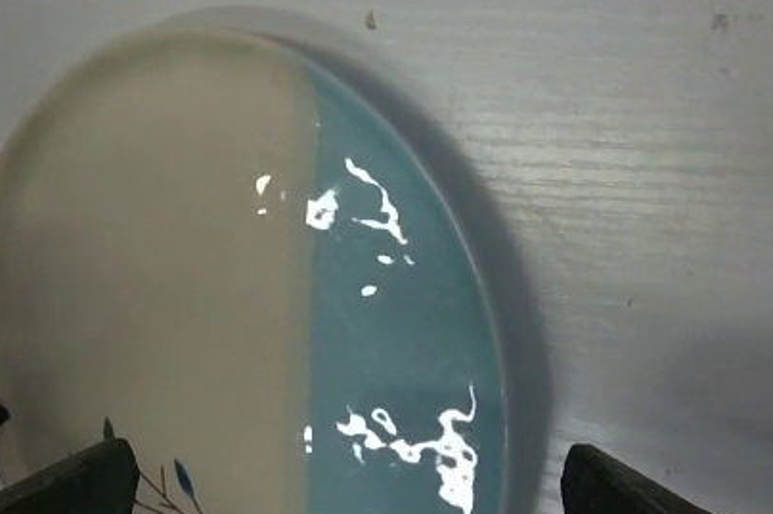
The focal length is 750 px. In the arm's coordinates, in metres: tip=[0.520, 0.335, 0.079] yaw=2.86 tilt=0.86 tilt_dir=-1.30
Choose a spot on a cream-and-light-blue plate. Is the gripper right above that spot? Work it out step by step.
Cream-and-light-blue plate: at (228, 279)
Where the gripper would land: (447, 415)
Gap right in the image: about -0.066 m
Gap up in the image: about 0.031 m
Image right, in the arm's axes = (cos(yaw), sin(yaw)) = (cos(2.86), sin(2.86)) = (-0.961, 0.278)
Image up, in the arm's axes = (-sin(yaw), cos(yaw)) = (-0.278, -0.961)
Move = gap right * image right + gap up * image up = -0.066 * (-0.961, 0.278) + 0.031 * (-0.278, -0.961) = (0.055, -0.048) m
New position = tip + move = (0.520, 0.335) + (0.055, -0.048) = (0.575, 0.287) m
Length of the move = sqrt(0.055^2 + (-0.048)^2) = 0.073 m
Lined up (within 0.02 m)? 0.073 >= 0.02, so no
